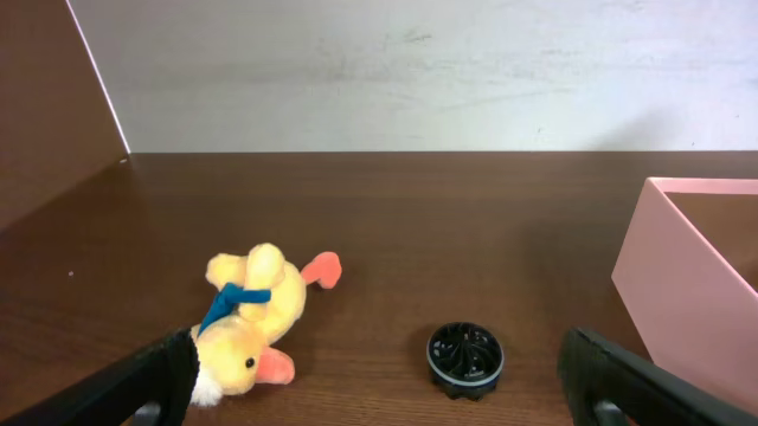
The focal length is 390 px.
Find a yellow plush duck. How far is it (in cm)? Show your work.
Pixel: (258, 282)
Edges: (244, 391), (278, 250)
Size in pixels = √((278 − 244)² + (391 − 250)²) = 145 px
True size ≈ 9.8 cm
Depth = focal length × true size / size in pixels = 390 × 9.8 / 145 = 26.4 cm
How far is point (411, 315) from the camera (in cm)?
32.8
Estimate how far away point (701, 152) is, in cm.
56.2
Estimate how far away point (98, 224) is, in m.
0.487
